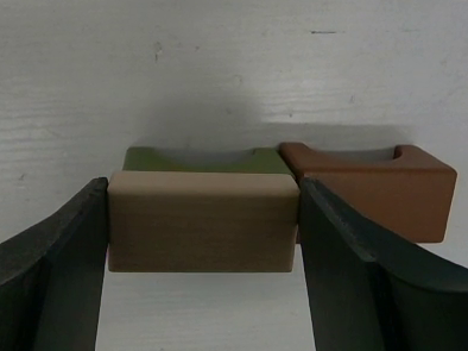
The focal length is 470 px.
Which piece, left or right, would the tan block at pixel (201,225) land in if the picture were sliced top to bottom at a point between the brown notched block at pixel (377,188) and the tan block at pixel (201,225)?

left

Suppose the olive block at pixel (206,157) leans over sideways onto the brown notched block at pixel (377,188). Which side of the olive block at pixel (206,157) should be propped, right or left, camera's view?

right

